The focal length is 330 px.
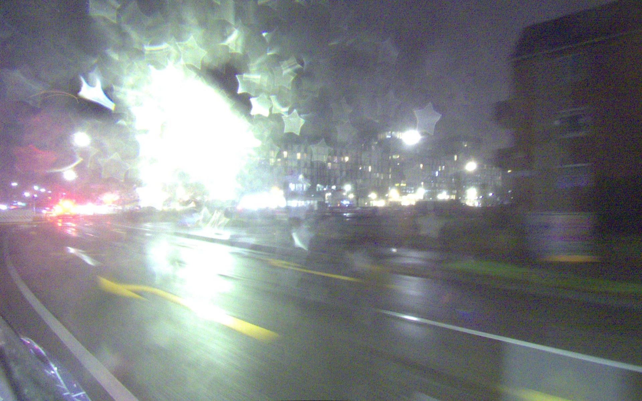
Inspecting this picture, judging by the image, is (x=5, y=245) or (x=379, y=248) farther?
(x=5, y=245)

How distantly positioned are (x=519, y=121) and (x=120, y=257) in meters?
19.9

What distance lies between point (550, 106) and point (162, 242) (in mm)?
13753

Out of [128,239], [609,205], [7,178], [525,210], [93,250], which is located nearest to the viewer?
[93,250]

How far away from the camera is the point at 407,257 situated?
37.4 ft

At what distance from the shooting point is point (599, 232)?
16096mm

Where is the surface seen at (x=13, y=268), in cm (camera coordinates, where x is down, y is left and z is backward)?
(163, 737, -812)

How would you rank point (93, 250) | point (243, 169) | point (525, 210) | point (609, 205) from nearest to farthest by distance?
point (93, 250) → point (609, 205) → point (525, 210) → point (243, 169)

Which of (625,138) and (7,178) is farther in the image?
(7,178)

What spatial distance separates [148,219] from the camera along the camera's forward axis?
3467 cm

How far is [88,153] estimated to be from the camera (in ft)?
145

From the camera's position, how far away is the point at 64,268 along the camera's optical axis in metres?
7.90

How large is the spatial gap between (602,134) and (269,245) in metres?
16.8

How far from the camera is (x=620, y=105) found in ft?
51.9

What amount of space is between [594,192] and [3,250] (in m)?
22.6

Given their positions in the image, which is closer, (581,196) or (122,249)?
(122,249)

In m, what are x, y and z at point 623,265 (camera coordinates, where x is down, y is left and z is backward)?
(1.44, -6.91, -7.49)

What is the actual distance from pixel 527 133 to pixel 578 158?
2648 mm

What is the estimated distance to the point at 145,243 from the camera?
13520mm

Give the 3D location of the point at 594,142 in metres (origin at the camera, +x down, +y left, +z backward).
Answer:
(-2.73, -13.74, -16.44)

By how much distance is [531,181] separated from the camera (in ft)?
59.3

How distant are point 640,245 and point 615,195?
5.94 m

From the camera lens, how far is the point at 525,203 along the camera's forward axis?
18244mm
